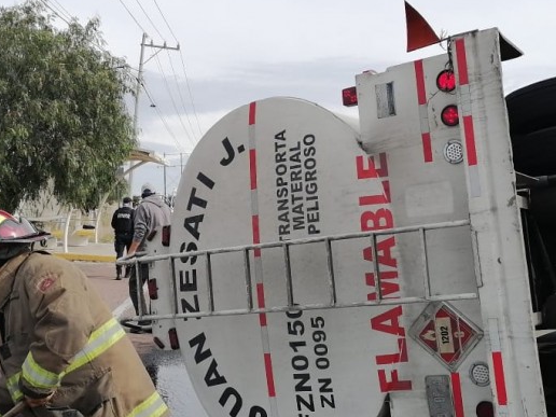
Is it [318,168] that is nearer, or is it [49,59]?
[318,168]

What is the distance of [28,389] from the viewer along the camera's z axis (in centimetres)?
235

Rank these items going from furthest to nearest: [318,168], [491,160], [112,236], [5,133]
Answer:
[112,236], [5,133], [318,168], [491,160]

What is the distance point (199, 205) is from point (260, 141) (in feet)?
1.76

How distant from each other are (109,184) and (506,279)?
16707 mm

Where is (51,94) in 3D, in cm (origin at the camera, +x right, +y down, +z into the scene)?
(-540, -272, 1661)

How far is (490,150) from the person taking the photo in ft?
9.73

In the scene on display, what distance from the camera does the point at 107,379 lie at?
2488 millimetres

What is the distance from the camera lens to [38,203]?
734 inches

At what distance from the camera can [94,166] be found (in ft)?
56.1

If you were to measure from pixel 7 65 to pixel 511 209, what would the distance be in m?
15.7

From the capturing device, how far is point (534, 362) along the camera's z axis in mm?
2851

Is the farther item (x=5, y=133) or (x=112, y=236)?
(x=112, y=236)

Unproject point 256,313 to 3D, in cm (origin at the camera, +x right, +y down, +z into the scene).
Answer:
(-10, 50, 340)

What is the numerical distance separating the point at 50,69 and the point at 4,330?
15.0 metres

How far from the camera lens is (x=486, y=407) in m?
3.08

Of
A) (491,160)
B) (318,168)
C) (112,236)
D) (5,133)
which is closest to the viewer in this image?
(491,160)

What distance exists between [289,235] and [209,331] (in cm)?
75

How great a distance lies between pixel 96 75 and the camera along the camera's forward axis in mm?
17228

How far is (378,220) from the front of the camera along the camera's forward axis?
132 inches

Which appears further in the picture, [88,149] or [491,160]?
[88,149]

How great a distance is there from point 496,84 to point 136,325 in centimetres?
272

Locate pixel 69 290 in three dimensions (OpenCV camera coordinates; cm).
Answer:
(-72, 28, 243)
